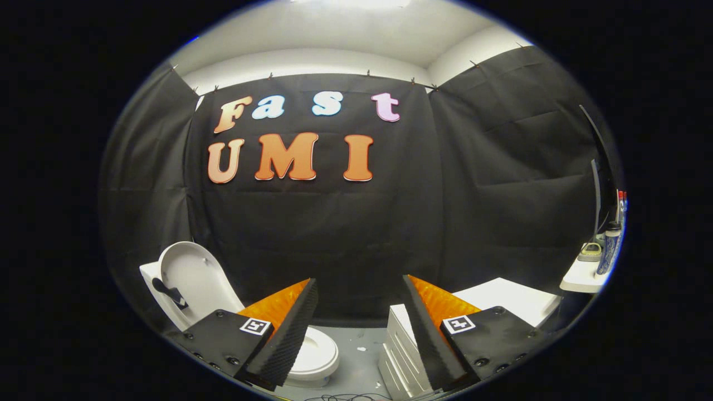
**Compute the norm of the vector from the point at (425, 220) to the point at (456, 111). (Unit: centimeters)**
95 centimeters

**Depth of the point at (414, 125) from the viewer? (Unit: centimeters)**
114 centimeters

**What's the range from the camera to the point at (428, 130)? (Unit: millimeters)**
1135 millimeters

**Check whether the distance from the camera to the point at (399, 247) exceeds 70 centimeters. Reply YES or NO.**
YES

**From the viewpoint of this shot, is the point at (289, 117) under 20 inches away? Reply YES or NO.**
NO

